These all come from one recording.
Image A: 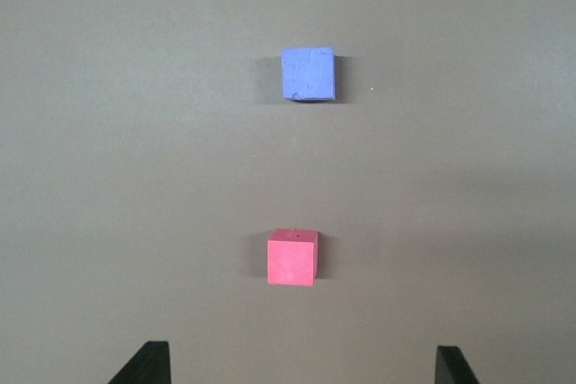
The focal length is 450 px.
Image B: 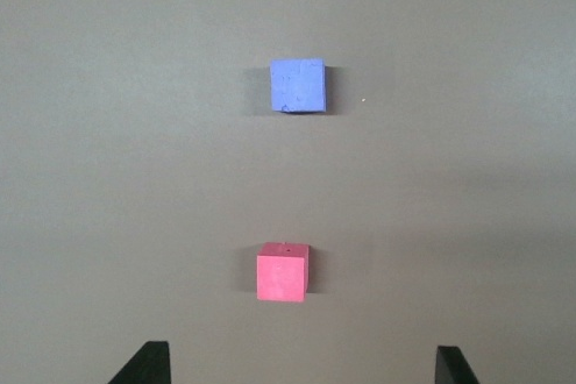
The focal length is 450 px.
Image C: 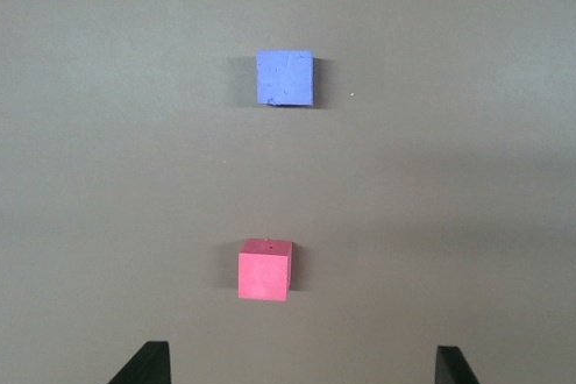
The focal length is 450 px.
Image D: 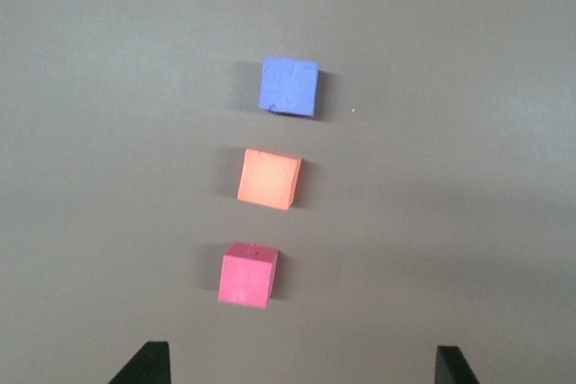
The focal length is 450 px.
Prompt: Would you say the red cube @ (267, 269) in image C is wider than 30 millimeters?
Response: Yes

